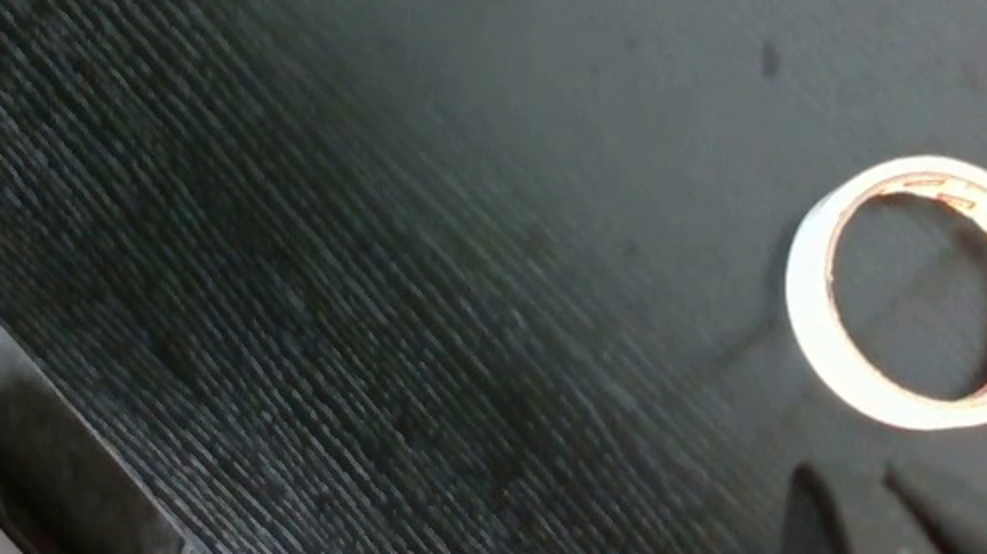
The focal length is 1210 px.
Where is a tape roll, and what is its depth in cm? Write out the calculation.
Position in the image: (977, 195)
Endpoints: (910, 159), (910, 429)
Span in the image = 429 − 159 = 270 px
Physical span ≈ 9.1 cm
Distance from the camera = focal length × physical span / span in the image = 1210 × 9.1 / 270 = 40.8 cm
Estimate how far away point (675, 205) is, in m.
0.42
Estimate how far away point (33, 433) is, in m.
0.93
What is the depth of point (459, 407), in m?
0.39
